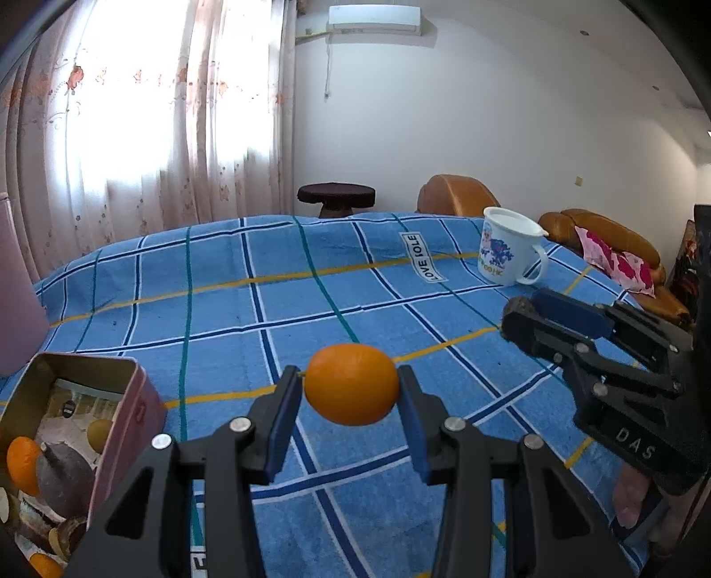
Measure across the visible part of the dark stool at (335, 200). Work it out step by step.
Real size ~ 57.9 cm
Edge pixels: (298, 200), (375, 200)
Apparent size = 375 - 298 = 77 px
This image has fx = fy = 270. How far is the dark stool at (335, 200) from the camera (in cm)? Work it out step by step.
Distance from the camera = focal length * real size / apparent size = 270 * 57.9 / 77 = 203.0 cm
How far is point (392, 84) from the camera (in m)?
1.773
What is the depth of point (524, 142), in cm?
180.2
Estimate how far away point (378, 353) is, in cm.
11.4
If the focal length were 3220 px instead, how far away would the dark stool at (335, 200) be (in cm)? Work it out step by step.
Distance from the camera = focal length * real size / apparent size = 3220 * 57.9 / 77 = 2421.3 cm
